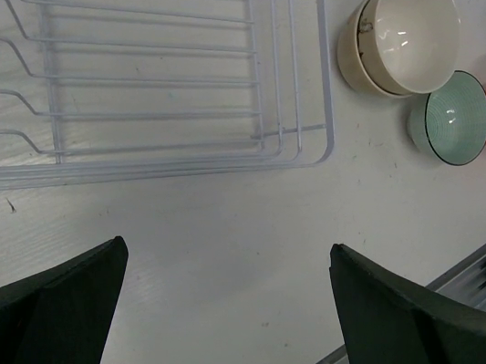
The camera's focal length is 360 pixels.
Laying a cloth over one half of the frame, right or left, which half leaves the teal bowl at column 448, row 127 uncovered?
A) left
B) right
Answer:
A) left
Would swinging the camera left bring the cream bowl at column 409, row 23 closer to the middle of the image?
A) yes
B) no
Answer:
B) no
